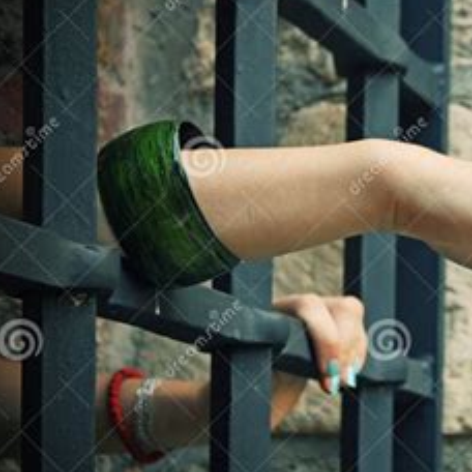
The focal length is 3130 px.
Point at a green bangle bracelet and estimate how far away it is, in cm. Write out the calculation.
Location: (160, 205)
Endpoints: (131, 131), (189, 284)
Size in pixels = √((189 - 131)² + (284 - 131)²) = 164 px
Actual size ≈ 7.9 cm
Distance = focal length × actual size / size in pixels = 3130 × 7.9 / 164 = 150.8 cm
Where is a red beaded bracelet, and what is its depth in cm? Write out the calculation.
Location: (123, 417)
Endpoints: (116, 371), (139, 462)
Size in pixels = √((139 - 116)² + (462 - 371)²) = 94 px
Actual size ≈ 5.2 cm
Distance = focal length × actual size / size in pixels = 3130 × 5.2 / 94 = 173.1 cm
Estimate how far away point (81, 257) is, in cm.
146.0
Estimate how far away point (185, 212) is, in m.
1.516
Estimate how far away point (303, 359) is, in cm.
170.6
